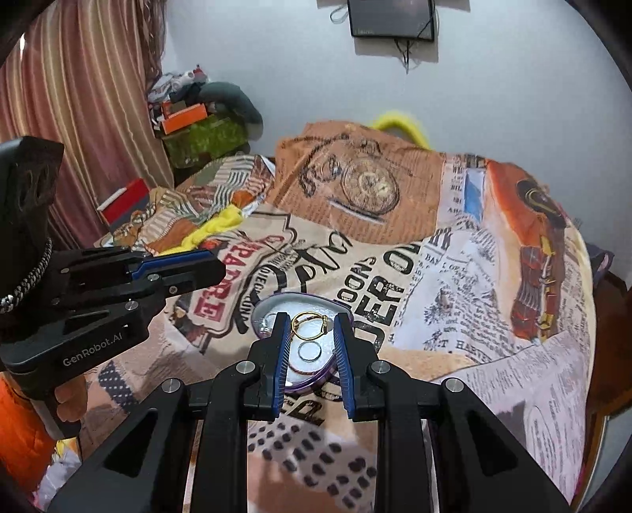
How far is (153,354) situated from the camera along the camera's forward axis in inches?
9.21

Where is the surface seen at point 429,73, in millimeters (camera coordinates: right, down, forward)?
(563, -870, 778)

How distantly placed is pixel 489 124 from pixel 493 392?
3.986 ft

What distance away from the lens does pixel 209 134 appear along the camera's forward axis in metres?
1.26

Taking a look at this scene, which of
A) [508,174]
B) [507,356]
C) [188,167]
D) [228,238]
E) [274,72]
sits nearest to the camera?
[507,356]

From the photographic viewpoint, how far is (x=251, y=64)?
112.5cm

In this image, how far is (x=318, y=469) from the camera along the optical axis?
0.408ft

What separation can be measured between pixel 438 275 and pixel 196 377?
30.5 centimetres

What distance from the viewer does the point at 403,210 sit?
0.46 metres

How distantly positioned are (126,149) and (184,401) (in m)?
1.85

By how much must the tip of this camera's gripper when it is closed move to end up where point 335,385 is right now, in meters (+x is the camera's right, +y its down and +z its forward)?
(0.024, 0.080, 0.077)

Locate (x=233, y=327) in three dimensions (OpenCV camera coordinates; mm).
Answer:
(-87, 78, 269)

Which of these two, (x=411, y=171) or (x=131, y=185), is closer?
(x=411, y=171)

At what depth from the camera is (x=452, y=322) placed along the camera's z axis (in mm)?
207

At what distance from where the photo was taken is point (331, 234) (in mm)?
437

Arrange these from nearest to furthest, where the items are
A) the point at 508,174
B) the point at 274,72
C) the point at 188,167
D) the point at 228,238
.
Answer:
the point at 228,238, the point at 508,174, the point at 274,72, the point at 188,167

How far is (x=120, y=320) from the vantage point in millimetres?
77

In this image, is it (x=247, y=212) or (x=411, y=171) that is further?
(x=247, y=212)

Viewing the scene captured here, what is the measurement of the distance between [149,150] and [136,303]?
1788 mm

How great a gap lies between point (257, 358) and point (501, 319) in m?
0.28

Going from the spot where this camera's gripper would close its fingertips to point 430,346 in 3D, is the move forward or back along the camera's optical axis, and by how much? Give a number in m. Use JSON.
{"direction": "forward", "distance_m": 0.069}

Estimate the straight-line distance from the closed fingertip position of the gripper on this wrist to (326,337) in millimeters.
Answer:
100

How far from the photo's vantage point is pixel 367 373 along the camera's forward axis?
0.251 ft

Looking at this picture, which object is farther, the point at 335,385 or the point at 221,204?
the point at 221,204

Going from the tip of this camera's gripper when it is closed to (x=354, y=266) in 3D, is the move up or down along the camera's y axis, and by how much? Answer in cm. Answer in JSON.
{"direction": "up", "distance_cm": 3.0}

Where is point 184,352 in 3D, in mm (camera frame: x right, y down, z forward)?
(-143, 105, 242)

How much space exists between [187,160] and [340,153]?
1299mm
